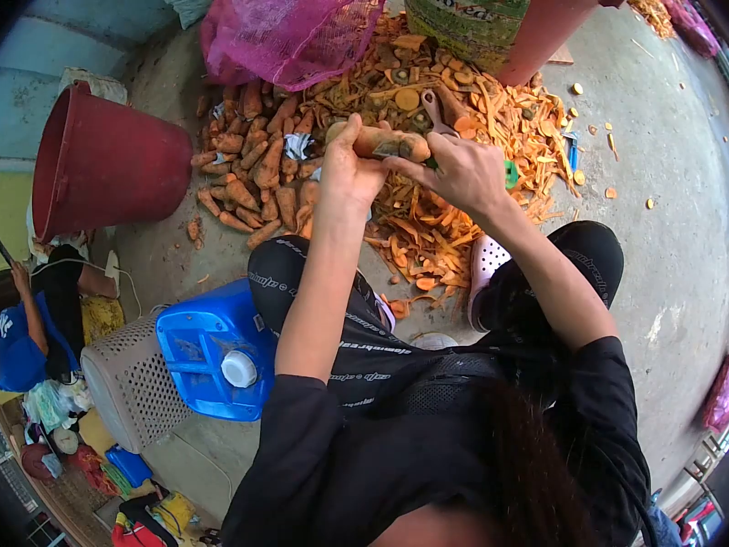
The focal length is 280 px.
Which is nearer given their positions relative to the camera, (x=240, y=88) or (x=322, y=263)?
(x=322, y=263)

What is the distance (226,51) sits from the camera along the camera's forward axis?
485 mm

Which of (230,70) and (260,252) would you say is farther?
(230,70)

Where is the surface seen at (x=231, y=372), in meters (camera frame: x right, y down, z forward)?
(-0.246, 0.183, 0.454)

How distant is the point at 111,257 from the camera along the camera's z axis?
892mm

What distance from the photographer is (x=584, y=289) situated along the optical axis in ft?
0.78

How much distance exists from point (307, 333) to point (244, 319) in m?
0.25

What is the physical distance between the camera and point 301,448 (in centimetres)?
22.6

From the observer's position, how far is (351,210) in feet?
0.88

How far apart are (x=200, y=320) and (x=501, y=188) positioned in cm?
53.2

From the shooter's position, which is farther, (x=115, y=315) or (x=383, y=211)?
(x=115, y=315)

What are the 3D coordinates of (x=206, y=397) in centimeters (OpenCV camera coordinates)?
(-34.7, 26.9, 49.8)

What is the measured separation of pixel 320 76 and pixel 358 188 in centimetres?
45.7

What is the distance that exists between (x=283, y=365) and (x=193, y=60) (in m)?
1.23

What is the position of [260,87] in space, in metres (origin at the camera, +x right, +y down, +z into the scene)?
(-0.286, -0.508, 0.606)

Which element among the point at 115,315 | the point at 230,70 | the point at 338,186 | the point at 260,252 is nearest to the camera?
the point at 338,186

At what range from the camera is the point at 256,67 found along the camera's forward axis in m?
0.49

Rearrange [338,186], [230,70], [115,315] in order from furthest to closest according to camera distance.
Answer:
[115,315] → [230,70] → [338,186]

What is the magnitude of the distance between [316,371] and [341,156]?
0.773 feet

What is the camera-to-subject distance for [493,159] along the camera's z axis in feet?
0.81

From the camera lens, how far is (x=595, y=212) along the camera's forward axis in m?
0.59

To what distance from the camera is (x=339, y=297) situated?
0.981 ft

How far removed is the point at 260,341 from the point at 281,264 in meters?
0.24
